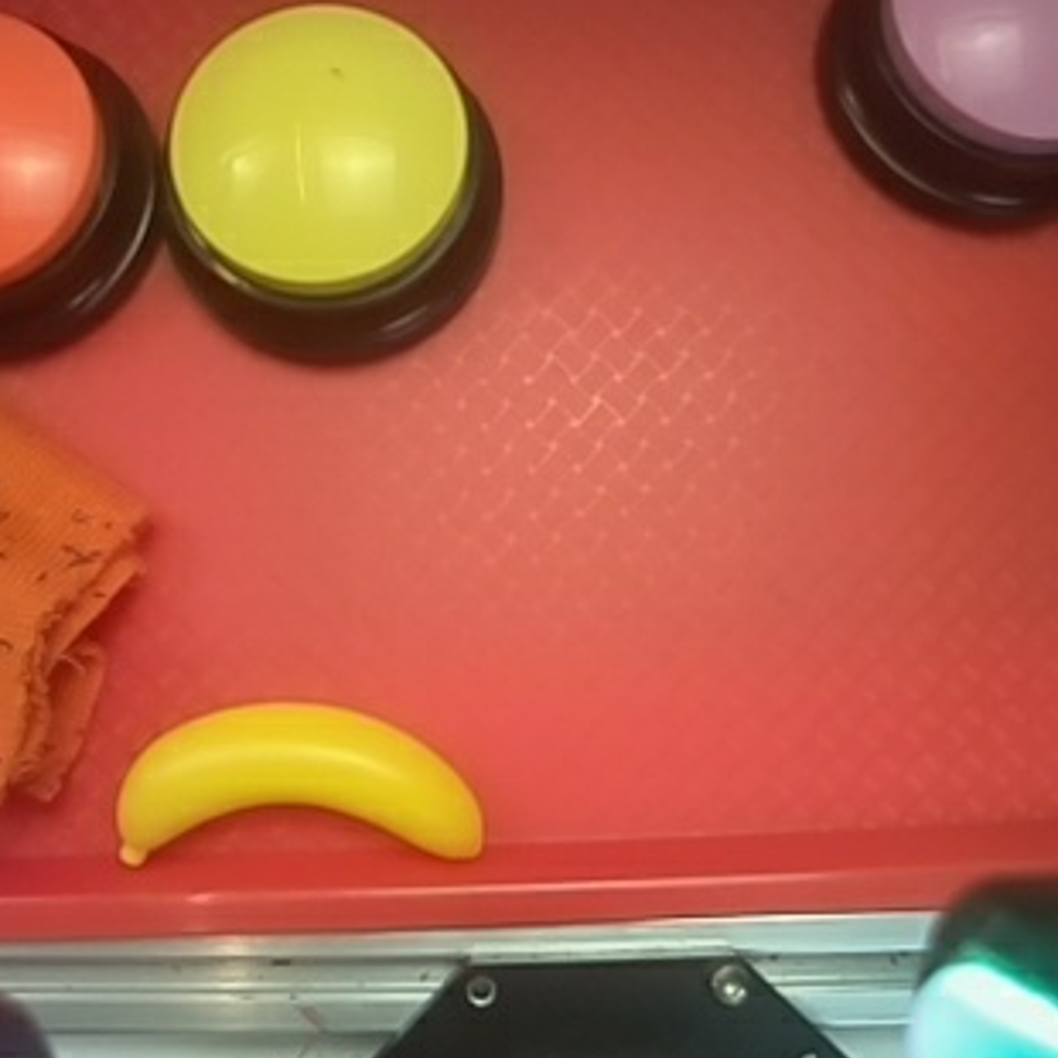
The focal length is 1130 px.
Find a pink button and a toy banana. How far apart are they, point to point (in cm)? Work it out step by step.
Pink button: pixel (1025, 15), depth ~ 25.7 cm
Toy banana: pixel (298, 783), depth ~ 25.6 cm
Gap across the image ~ 24.9 cm
Depth gap = 25.7 - 25.6 = 0.1 cm
Straight-line distance = sqrt(gap across the image**2 + depth gap**2) = sqrt(24.9**2 + 0.1**2) = 24.9 cm
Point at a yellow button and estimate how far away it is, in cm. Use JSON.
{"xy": [332, 155], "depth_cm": 24.6}
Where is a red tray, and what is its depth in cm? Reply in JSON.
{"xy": [837, 680], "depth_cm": 27.9}
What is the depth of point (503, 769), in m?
0.277
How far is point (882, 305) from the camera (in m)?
0.284
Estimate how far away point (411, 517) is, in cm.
27.9
